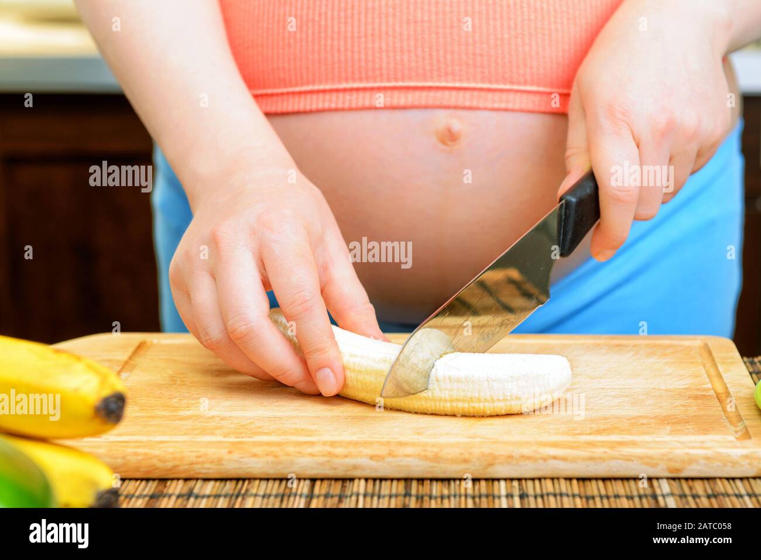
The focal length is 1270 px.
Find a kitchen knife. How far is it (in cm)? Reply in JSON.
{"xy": [496, 293], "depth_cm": 72.8}
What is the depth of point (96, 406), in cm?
56.4
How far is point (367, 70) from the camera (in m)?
0.787
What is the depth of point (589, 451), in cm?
65.2
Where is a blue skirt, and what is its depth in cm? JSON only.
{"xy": [594, 292], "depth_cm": 85.8}
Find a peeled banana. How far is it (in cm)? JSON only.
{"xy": [449, 377], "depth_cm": 70.0}
